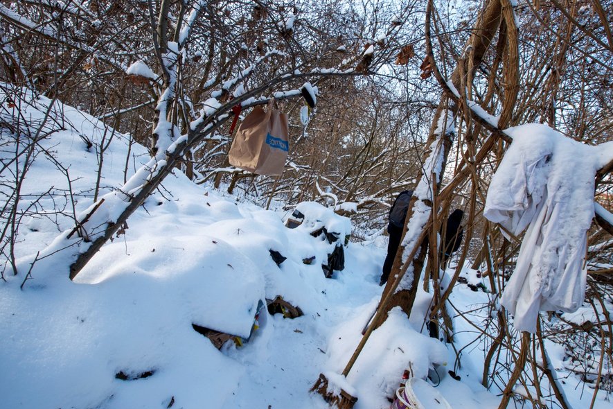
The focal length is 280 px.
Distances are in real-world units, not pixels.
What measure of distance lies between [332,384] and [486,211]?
1611 mm

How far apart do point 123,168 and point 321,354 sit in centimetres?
326

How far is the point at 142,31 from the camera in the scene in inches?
106

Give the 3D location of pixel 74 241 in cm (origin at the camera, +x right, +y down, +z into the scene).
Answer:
(-134, 21, 169)

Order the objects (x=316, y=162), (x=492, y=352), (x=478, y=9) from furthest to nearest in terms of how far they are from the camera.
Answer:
(x=316, y=162) → (x=478, y=9) → (x=492, y=352)

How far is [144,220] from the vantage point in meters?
2.84

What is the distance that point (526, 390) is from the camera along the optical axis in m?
1.82

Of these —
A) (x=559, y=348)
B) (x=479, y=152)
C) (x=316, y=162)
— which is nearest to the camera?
(x=479, y=152)

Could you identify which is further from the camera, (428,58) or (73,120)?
(73,120)

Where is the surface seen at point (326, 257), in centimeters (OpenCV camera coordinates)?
(36, 91, 487)

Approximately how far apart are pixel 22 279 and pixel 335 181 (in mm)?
8475

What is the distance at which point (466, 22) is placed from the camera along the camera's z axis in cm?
253

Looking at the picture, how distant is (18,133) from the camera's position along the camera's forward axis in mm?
1294

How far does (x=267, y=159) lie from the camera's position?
2404 mm

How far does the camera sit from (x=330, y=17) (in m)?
3.34

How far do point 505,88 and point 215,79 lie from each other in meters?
6.14

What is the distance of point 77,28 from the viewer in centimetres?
233

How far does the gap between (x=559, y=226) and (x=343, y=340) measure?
1.94 metres

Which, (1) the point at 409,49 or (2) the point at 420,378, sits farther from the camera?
(1) the point at 409,49

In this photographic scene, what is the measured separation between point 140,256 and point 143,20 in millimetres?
2017

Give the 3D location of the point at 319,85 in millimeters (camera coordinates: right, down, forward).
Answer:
(211, -1825, 4354)

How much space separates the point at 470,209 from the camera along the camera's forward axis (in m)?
2.18

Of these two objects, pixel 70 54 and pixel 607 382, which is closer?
pixel 70 54
